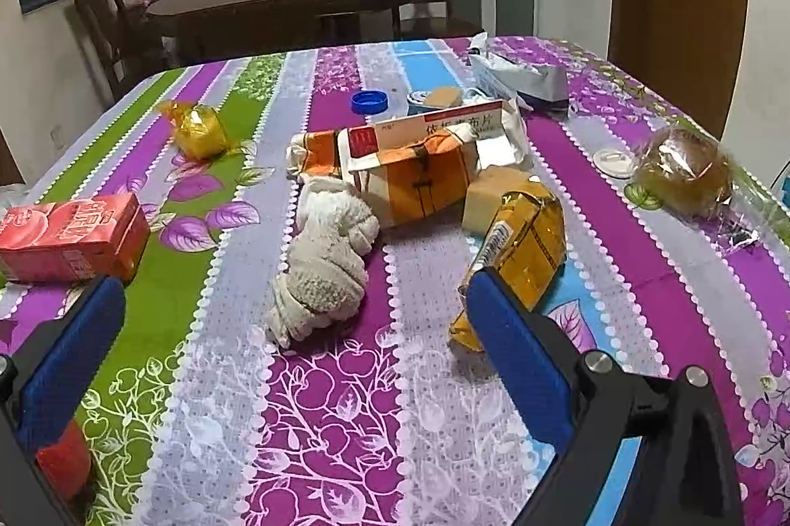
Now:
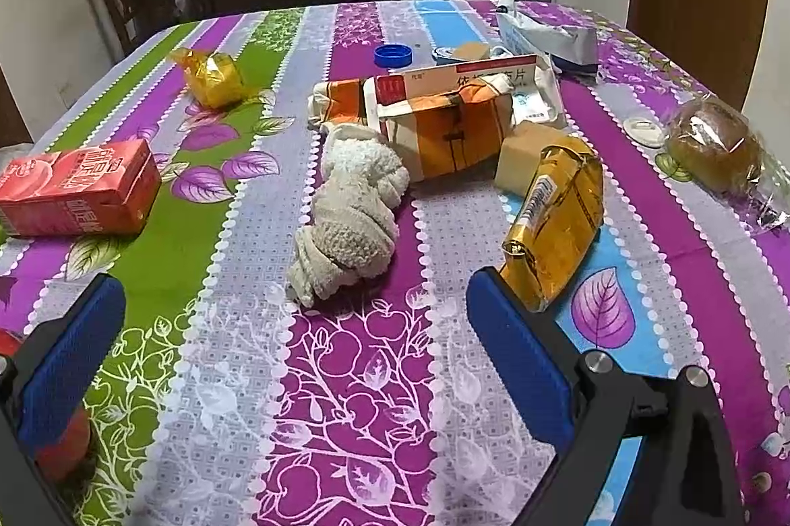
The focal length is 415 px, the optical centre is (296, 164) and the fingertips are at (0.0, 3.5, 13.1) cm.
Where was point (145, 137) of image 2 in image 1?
[134, 188]
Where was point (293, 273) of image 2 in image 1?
[271, 317]
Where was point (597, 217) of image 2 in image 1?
[558, 255]
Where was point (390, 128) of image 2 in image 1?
[362, 178]
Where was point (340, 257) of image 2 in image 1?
[311, 303]
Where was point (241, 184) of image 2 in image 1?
[225, 234]
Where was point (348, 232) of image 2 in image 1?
[318, 280]
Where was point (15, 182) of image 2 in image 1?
[13, 231]
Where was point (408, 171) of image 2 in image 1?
[377, 219]
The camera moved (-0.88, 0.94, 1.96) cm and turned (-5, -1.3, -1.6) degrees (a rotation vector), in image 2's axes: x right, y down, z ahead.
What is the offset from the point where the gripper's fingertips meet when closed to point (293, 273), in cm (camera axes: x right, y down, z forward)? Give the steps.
Match in image 1: (271, 317)
Lens distortion: too large to triangulate
Estimated depth ~ 18.9 cm
Right of the camera = (x - centre x) * depth / focal length = (293 - 296) * 18.9 / 415 = -0.1 cm
Down from the camera = (y - centre y) * depth / focal length = (273 - 164) * 18.9 / 415 = 5.0 cm
Offset = (right, down, depth) - fingertips = (-0.1, 5.0, 18.9) - (0.0, 3.5, 13.1) = (-0.1, 1.5, 5.8) cm
Between the fingers? no
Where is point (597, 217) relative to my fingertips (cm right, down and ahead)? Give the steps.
Match in image 1: (558, 255)
Lens distortion: too large to triangulate
Estimated depth ~ 17.0 cm
Right of the camera ~ 15.4 cm
Down from the camera ~ 2.8 cm
Offset = (right, down, depth) - fingertips = (15.4, 2.8, 17.0) - (0.0, 3.5, 13.1) = (15.4, -0.7, 3.9) cm
Between the fingers? no
